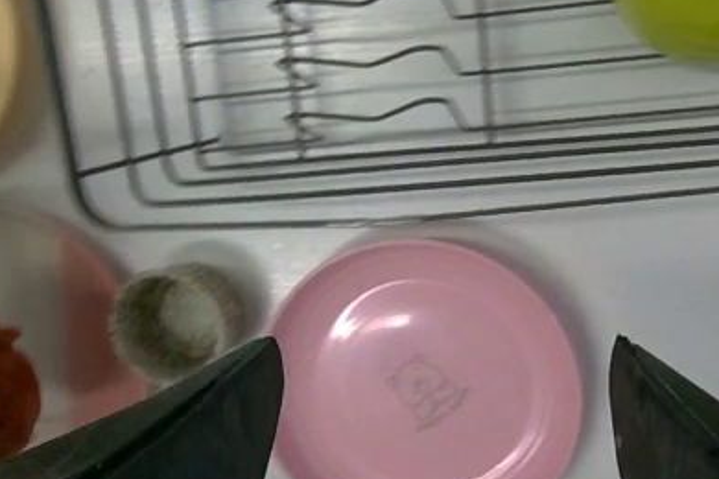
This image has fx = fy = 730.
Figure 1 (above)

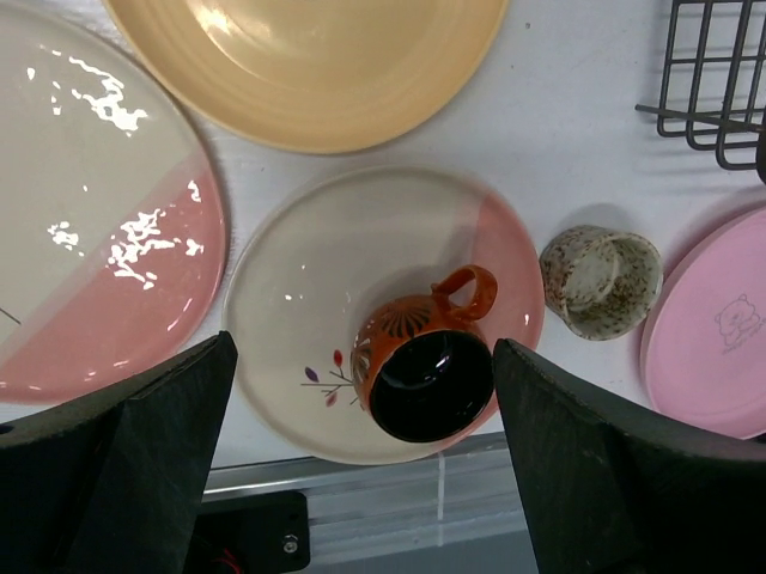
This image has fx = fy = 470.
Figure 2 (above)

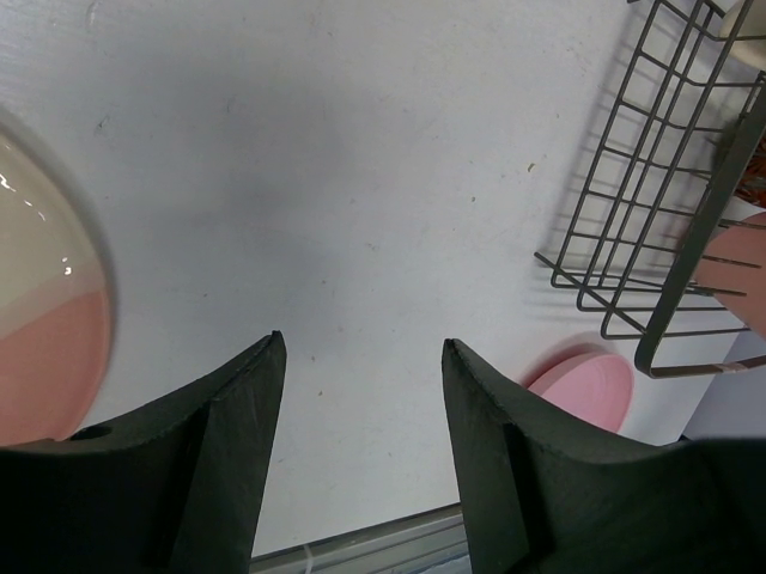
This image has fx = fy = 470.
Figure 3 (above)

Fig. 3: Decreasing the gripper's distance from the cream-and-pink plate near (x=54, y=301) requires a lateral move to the left.
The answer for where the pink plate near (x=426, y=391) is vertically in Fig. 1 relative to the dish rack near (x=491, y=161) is down.
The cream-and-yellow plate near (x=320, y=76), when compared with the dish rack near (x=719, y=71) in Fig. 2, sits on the left.
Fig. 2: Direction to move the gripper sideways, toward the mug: right.
